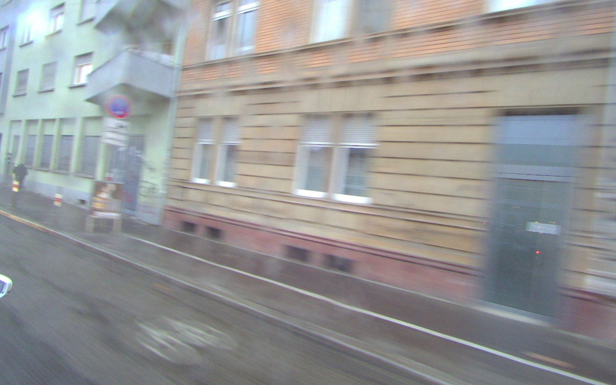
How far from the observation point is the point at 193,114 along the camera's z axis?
9.63 metres

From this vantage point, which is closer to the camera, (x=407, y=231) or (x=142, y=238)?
(x=407, y=231)

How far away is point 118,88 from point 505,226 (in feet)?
30.5

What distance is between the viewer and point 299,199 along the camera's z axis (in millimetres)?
7500

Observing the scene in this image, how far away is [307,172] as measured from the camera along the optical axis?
813 cm

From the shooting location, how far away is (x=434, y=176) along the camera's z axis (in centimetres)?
594

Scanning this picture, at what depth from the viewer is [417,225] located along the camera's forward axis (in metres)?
6.09

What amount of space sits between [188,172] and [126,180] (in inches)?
67.0

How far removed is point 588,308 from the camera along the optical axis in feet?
15.4

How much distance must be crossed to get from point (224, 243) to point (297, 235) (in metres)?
2.30

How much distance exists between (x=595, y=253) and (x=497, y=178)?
5.63ft

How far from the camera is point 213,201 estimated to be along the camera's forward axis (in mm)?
8971

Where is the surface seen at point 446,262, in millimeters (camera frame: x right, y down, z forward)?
(2475, 1065, 5700)

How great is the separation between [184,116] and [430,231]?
312 inches

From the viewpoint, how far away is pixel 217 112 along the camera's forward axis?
29.7 feet

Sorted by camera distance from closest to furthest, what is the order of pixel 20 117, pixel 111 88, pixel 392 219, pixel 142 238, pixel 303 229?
pixel 392 219 → pixel 303 229 → pixel 142 238 → pixel 111 88 → pixel 20 117

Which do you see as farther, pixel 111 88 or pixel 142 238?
pixel 111 88

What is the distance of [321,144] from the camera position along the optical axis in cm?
751

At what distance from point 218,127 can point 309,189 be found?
128 inches

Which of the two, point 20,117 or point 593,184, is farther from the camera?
point 20,117

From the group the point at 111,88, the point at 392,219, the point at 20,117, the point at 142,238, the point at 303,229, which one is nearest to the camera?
the point at 392,219

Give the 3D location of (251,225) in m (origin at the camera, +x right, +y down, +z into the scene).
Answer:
(-1.50, 0.59, 8.18)

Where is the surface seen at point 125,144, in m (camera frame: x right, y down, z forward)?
(-4.91, -1.46, 8.46)
